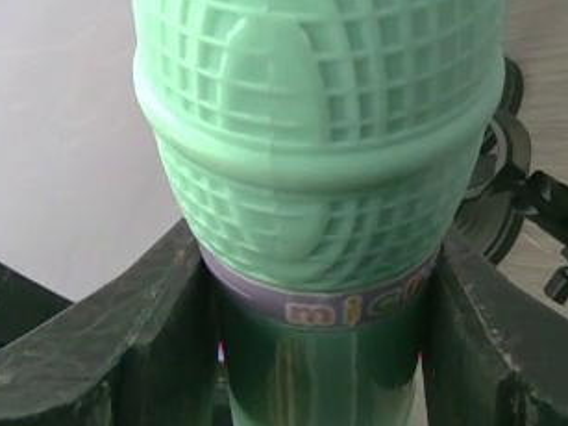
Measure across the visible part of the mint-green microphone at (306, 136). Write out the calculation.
True span ≈ 3.9 cm
Endpoints: (156, 136), (480, 136)
Span in pixels = 480 − 156 = 324 px
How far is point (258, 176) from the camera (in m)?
0.091
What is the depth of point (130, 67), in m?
0.770
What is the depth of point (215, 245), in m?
0.107
